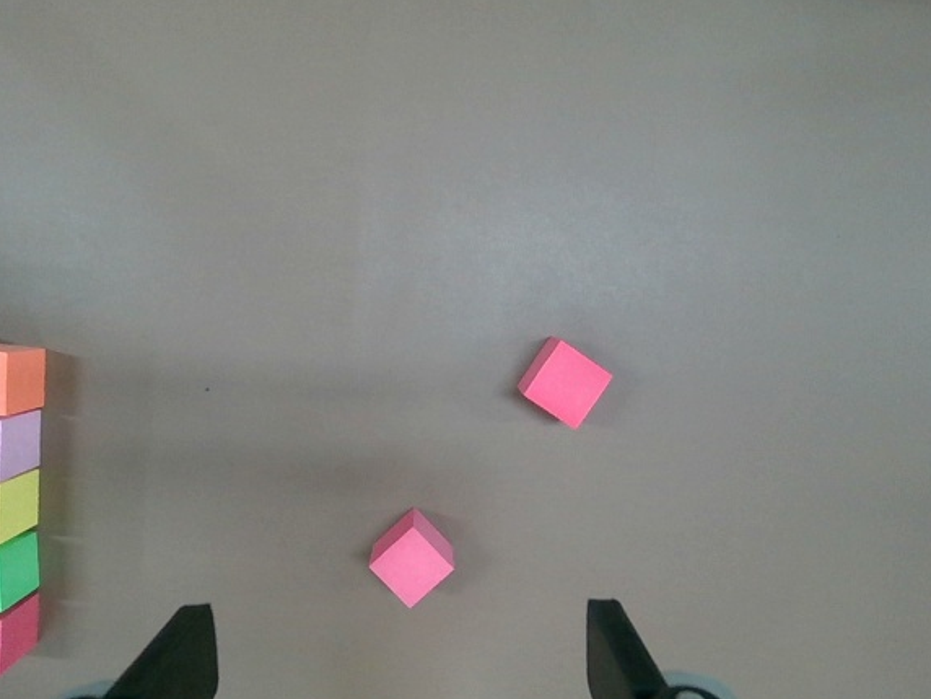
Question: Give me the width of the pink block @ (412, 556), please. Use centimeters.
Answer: 6.9 cm

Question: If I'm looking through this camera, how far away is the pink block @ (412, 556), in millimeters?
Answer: 601 mm

